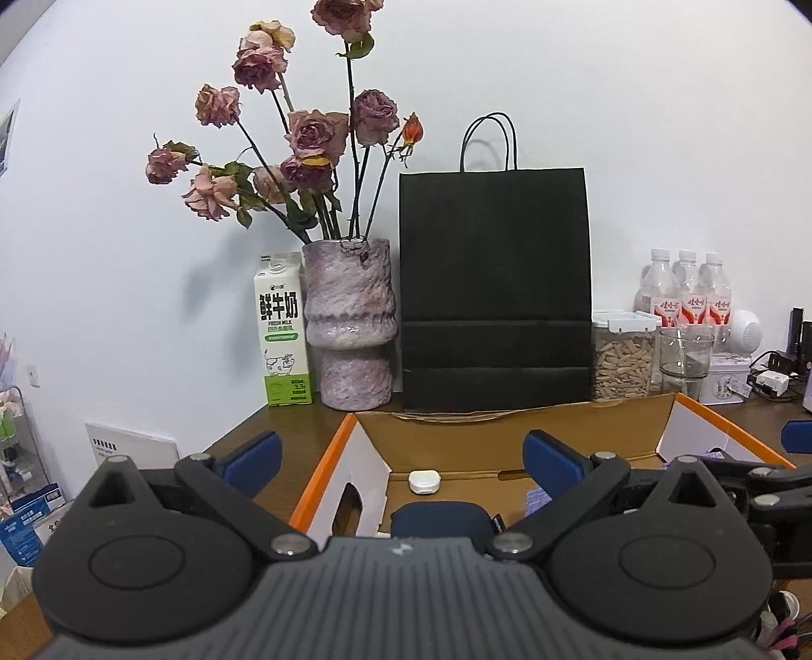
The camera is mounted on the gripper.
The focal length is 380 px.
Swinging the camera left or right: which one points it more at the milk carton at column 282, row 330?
left
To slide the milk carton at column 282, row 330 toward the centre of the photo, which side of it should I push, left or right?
left
